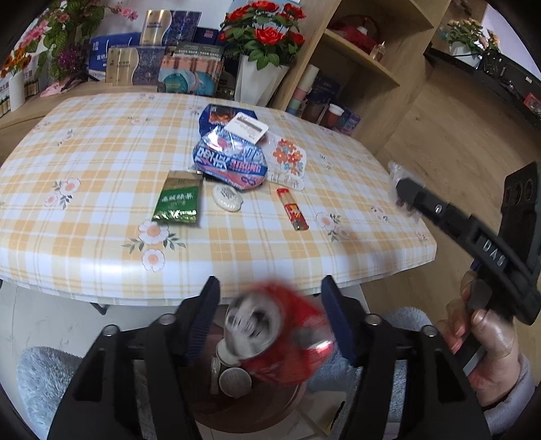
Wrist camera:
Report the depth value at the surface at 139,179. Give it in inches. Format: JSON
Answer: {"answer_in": 10.1}
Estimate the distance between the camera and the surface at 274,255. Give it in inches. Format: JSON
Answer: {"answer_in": 10.5}
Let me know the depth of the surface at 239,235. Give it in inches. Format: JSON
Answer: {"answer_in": 10.4}
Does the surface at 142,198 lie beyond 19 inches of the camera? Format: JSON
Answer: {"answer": false}
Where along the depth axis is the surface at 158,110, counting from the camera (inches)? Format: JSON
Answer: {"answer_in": 15.8}
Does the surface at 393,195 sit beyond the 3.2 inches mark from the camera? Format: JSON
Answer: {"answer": true}
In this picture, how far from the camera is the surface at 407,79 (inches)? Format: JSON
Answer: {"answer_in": 21.9}
